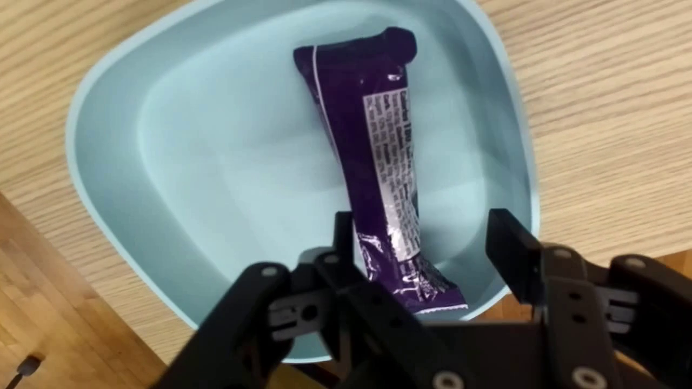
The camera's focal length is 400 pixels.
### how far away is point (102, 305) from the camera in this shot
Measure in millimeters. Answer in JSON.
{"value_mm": 1333}

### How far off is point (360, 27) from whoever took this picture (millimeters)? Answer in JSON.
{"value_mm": 153}

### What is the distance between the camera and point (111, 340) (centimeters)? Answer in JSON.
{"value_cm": 142.6}

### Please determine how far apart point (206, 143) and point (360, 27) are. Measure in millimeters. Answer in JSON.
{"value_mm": 87}

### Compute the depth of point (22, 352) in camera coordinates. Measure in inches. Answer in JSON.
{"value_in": 58.3}

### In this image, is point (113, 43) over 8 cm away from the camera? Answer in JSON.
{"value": true}

